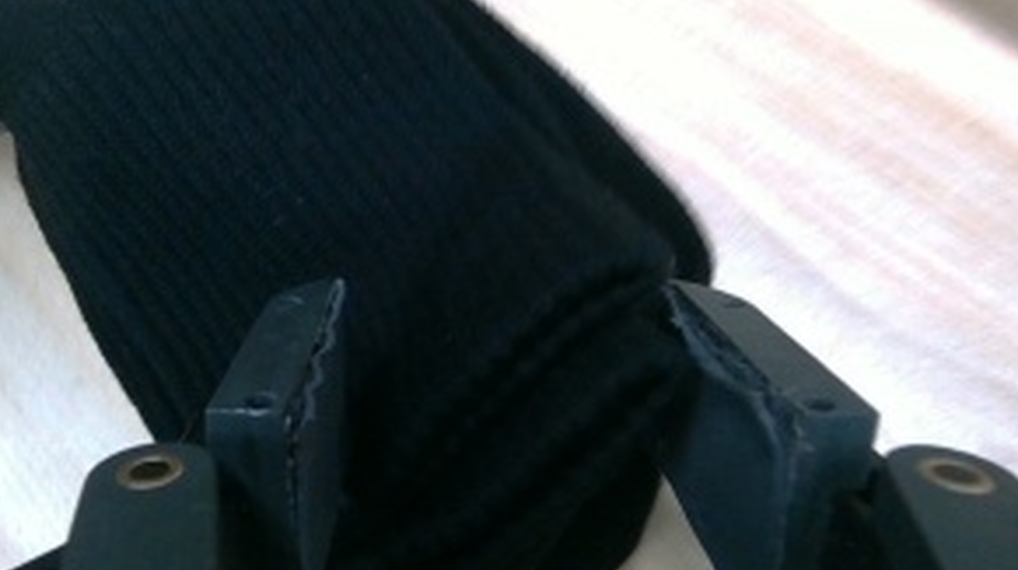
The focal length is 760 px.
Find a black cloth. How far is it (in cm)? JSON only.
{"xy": [292, 124], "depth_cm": 11.5}
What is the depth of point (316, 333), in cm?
8.7
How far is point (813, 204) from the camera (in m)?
0.128
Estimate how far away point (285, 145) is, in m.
0.115
